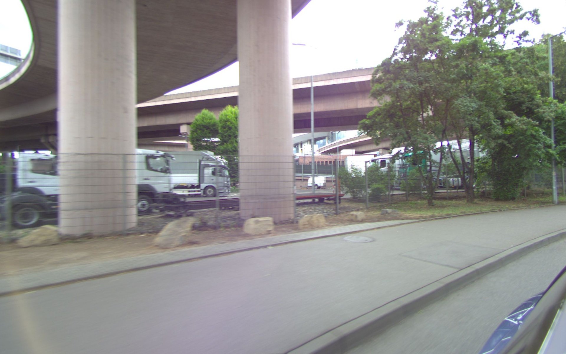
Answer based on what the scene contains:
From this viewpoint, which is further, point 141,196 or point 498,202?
point 498,202

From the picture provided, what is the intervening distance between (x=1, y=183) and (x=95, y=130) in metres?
2.37

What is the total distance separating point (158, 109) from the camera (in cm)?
5414

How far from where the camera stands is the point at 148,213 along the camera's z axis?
12458 millimetres

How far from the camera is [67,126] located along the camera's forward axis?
26.5 feet

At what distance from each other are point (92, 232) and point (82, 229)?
18.8 inches

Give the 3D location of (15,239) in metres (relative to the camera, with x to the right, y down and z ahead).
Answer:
(-6.43, 1.56, 7.13)

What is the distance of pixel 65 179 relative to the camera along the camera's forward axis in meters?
7.92

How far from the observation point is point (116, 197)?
842 cm

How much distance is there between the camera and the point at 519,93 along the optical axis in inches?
536

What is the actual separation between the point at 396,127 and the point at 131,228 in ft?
42.2

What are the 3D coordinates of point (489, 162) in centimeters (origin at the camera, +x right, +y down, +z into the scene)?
(1243, -61, 1728)

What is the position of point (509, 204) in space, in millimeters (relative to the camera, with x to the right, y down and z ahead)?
(10739, 1378, 13634)

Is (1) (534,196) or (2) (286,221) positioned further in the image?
(1) (534,196)

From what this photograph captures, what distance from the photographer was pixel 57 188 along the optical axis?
7.47m

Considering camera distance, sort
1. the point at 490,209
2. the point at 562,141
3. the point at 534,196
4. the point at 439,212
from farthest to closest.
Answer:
the point at 534,196 > the point at 562,141 > the point at 490,209 > the point at 439,212

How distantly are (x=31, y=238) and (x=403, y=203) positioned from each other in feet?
47.6

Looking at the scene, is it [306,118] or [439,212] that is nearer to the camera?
[439,212]

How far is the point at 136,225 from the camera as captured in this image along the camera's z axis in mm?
9099

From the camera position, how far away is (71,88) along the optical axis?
26.5ft

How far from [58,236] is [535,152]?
18.3 meters

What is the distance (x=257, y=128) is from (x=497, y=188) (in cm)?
1525

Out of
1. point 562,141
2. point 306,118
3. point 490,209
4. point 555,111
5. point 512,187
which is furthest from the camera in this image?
point 306,118
